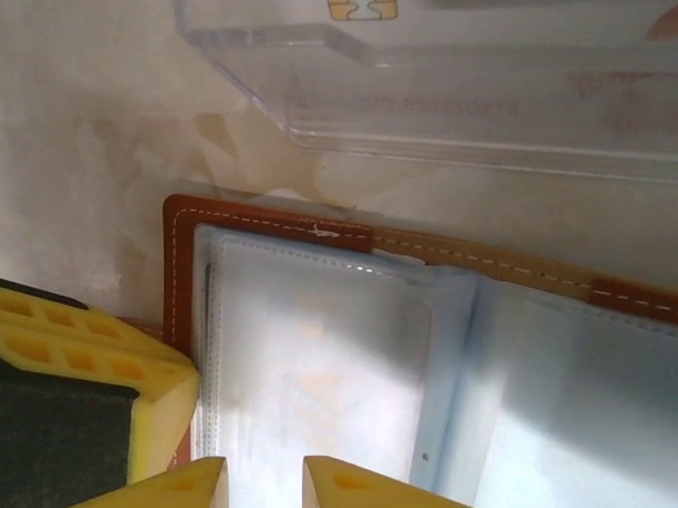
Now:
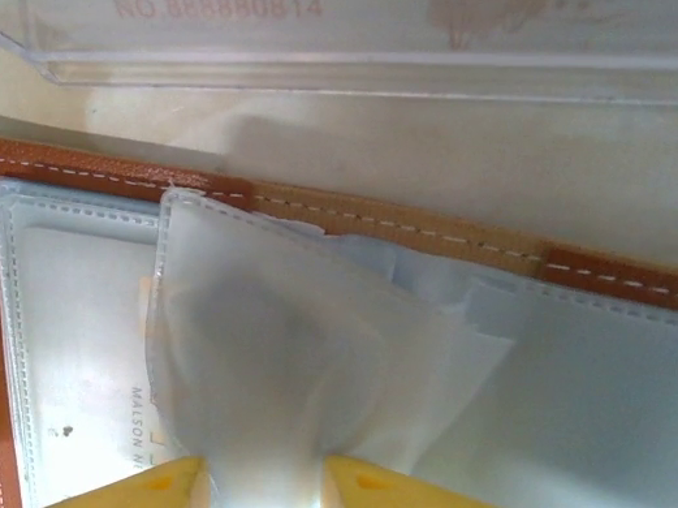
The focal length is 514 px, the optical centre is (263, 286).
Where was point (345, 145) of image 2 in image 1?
[519, 210]
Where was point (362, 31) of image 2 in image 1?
[544, 129]
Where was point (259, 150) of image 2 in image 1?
[449, 208]
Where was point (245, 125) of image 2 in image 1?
[440, 189]
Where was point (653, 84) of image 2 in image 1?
out of view
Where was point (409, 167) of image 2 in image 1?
[571, 231]
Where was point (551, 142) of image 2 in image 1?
out of view
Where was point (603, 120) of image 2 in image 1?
out of view
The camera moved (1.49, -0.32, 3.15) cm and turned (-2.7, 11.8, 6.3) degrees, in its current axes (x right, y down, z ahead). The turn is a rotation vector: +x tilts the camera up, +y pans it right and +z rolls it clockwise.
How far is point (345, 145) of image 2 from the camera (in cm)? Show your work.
Same point in image 1: (519, 210)
Lens distortion: small
With the camera's turn undone = (519, 210) rotated by (2.7, -11.8, -6.3) degrees = (389, 171)
Parallax in x = 389 - 345 = 44 px
Pixels from centre = 389 - 263 = 126 px
Depth = (focal length * move right - pixels from centre * move ahead) / parallax = (514 * 1.49 - 126 * 3.15) / 44 = (765.86 - 396.9) / 44 = 368.96 / 44 = 8.4 cm
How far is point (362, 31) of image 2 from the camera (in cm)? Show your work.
Same point in image 1: (544, 129)
Lens distortion: small
With the camera's turn undone = (544, 129) rotated by (2.7, -11.8, -6.3) degrees = (404, 93)
Parallax in y = 93 - 31 = 62 px
Pixels from centre = 93 - 286 = -193 px
Depth = (focal length * move down - pixels from centre * move ahead) / parallax = (514 * (-0.32) - (-193) * 3.15) / 62 = (-164.48 - (-607.95)) / 62 = 443.47 / 62 = 7.2 cm
